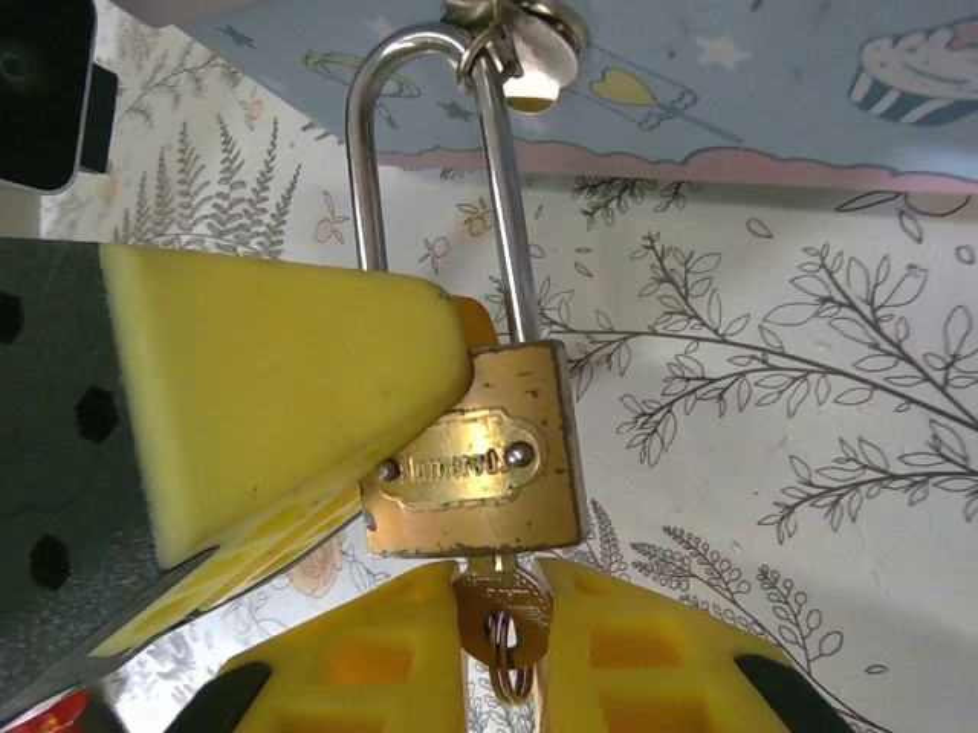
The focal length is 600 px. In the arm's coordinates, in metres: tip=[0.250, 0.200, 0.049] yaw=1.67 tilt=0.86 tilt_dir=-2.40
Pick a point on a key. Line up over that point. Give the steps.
Key: at (501, 599)
Where the gripper would land: (603, 567)
Error right in the image ~ 0.008 m (measured parallel to the ground, though from here the point appears left of the landing spot)
Error up in the image ~ 0.001 m
Image right, in the arm's axes = (cos(yaw), sin(yaw)) = (cos(1.67), sin(1.67)) = (-0.099, 0.995)
Image up, in the arm's axes = (-sin(yaw), cos(yaw)) = (-0.995, -0.099)
Move = error right * image right + error up * image up = 0.008 * (-0.099, 0.995) + 0.001 * (-0.995, -0.099) = (-0.002, 0.008) m
Goal = tip + move = (0.250, 0.200) + (-0.002, 0.008) = (0.248, 0.208) m
Distance to move = sqrt((-0.002)**2 + 0.008**2) = 0.008 m
Lined up already (within 0.02 m)? 0.008 < 0.02, so yes
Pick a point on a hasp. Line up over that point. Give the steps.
Hasp: at (512, 31)
Where the gripper would land: (603, 567)
Error right in the image ~ 0.020 m (measured parallel to the ground, though from here the point appears left of the landing spot)
Error up in the image ~ 0.077 m
Image right, in the arm's axes = (cos(yaw), sin(yaw)) = (cos(1.67), sin(1.67)) = (-0.099, 0.995)
Image up, in the arm's axes = (-sin(yaw), cos(yaw)) = (-0.995, -0.099)
Move = error right * image right + error up * image up = 0.020 * (-0.099, 0.995) + 0.077 * (-0.995, -0.099) = (-0.079, 0.012) m
Goal = tip + move = (0.250, 0.200) + (-0.079, 0.012) = (0.171, 0.212) m
Distance to move = sqrt((-0.079)**2 + 0.012**2) = 0.080 m
Lined up already (within 0.02 m)? 0.080 >= 0.02, so no
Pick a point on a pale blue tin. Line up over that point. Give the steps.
Pale blue tin: at (734, 61)
Where the gripper would land: (603, 567)
Error right in the image ~ 0.044 m
Error up in the image ~ 0.071 m
Image right, in the arm's axes = (cos(yaw), sin(yaw)) = (cos(1.67), sin(1.67)) = (-0.099, 0.995)
Image up, in the arm's axes = (-sin(yaw), cos(yaw)) = (-0.995, -0.099)
Move = error right * image right + error up * image up = 0.044 * (-0.099, 0.995) + 0.071 * (-0.995, -0.099) = (-0.075, 0.037) m
Goal = tip + move = (0.250, 0.200) + (-0.075, 0.037) = (0.175, 0.237) m
Distance to move = sqrt((-0.075)**2 + 0.037**2) = 0.084 m
Lined up already (within 0.02 m)? 0.084 >= 0.02, so no
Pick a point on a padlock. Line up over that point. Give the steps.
Padlock: at (474, 466)
Where the gripper would land: (603, 567)
Error right in the image ~ 0.012 m (measured parallel to the ground, though from here the point appears left of the landing spot)
Error up in the image ~ 0.019 m
Image right, in the arm's axes = (cos(yaw), sin(yaw)) = (cos(1.67), sin(1.67)) = (-0.099, 0.995)
Image up, in the arm's axes = (-sin(yaw), cos(yaw)) = (-0.995, -0.099)
Move = error right * image right + error up * image up = 0.012 * (-0.099, 0.995) + 0.019 * (-0.995, -0.099) = (-0.020, 0.010) m
Goal = tip + move = (0.250, 0.200) + (-0.020, 0.010) = (0.230, 0.210) m
Distance to move = sqrt((-0.020)**2 + 0.010**2) = 0.022 m
Lined up already (within 0.02 m)? 0.022 >= 0.02, so no
